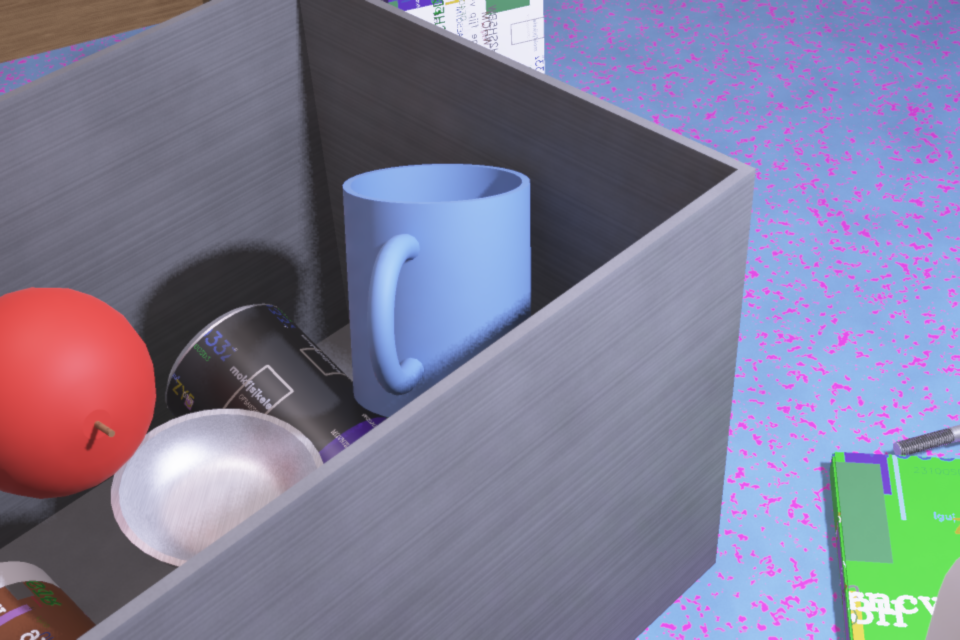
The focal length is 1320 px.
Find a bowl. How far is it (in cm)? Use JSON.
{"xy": [205, 479], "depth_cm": 52.8}
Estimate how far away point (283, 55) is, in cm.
62.8
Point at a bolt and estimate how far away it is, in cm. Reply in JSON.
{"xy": [927, 441], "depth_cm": 64.7}
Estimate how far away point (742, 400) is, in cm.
69.2
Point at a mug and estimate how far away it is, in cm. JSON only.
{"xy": [439, 274], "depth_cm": 50.5}
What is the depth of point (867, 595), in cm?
57.8
